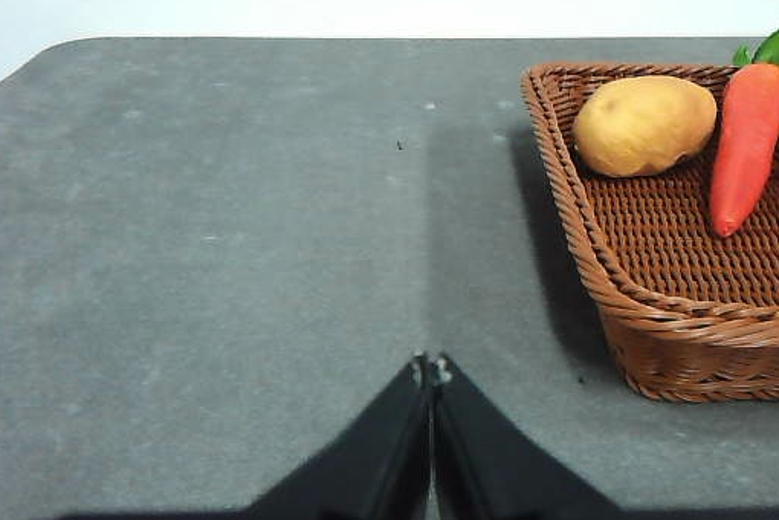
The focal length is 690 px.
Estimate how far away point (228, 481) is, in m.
0.252
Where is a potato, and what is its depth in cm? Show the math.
Position in the image: (649, 121)
Opposite edges: (573, 133), (716, 117)
Apparent size = √((716 - 573)² + (133 - 117)²) = 144 px
Real size ≈ 8.9 cm
Distance from the camera = focal length · real size / apparent size = 690 · 8.9 / 144 = 42.6 cm
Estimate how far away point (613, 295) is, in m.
0.259
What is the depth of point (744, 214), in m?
0.380
